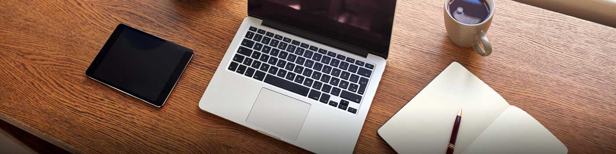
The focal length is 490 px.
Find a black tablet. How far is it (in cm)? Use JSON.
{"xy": [140, 64], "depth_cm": 99.9}
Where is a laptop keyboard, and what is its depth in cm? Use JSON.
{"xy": [301, 68], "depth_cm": 97.6}
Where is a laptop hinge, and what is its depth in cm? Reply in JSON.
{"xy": [316, 38], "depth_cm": 100.4}
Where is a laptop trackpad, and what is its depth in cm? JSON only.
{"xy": [278, 114], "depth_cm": 95.3}
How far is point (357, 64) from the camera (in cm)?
97.3
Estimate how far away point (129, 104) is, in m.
0.987
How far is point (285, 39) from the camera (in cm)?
101.0
